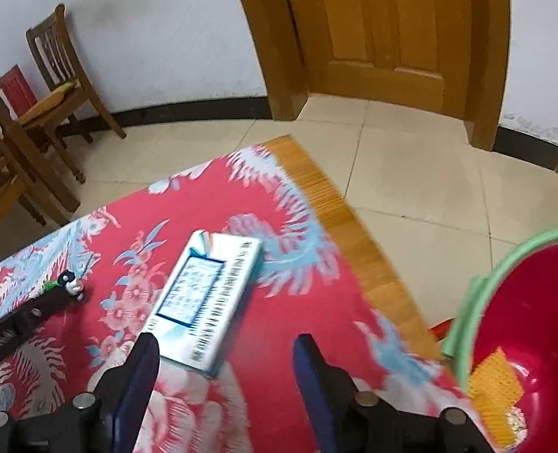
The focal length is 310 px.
The camera is separated from point [265, 271] by 203 mm.
Between point [382, 58] and point [245, 160], the nearer to the camera turns out to be point [245, 160].
From where the picture was taken, point [186, 274] is about 186 mm away.
A straight line from point [382, 58] to point [138, 7] would be 1104 mm long.
Weighing point [138, 7] against point [0, 353] for camera distance, the nearer is point [0, 353].
